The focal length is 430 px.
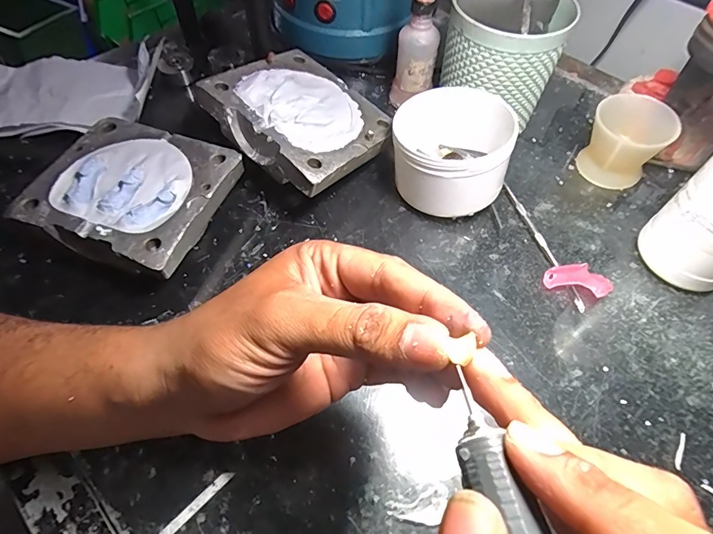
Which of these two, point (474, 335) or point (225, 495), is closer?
point (474, 335)

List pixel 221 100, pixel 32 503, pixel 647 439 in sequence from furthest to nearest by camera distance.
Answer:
pixel 221 100 → pixel 647 439 → pixel 32 503

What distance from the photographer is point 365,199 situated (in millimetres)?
363

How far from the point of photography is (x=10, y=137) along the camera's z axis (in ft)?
1.29

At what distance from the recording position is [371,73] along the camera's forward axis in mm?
456

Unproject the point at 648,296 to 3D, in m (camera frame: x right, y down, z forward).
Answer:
(0.219, 0.022, 0.320)

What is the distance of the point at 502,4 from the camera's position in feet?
1.10

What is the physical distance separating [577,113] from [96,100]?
471 mm

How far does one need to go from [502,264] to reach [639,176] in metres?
0.16

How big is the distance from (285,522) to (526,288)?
0.23m

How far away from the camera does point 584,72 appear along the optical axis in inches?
18.50

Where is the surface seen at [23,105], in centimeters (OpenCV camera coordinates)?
(-31.0, -15.1, 39.7)

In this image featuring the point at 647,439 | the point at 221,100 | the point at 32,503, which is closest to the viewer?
the point at 32,503

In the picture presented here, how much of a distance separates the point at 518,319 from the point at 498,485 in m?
0.22

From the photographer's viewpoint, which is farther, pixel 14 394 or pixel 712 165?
pixel 712 165

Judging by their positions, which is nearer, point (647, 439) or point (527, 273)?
point (647, 439)

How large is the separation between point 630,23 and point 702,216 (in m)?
0.29

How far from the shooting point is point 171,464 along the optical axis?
0.825 ft

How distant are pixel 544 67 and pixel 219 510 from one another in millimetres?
384

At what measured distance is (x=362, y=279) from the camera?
0.565ft

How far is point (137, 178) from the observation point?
318 millimetres

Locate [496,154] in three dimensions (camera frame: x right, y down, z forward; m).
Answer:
(0.100, -0.081, 0.305)

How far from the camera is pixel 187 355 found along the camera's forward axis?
0.546 feet
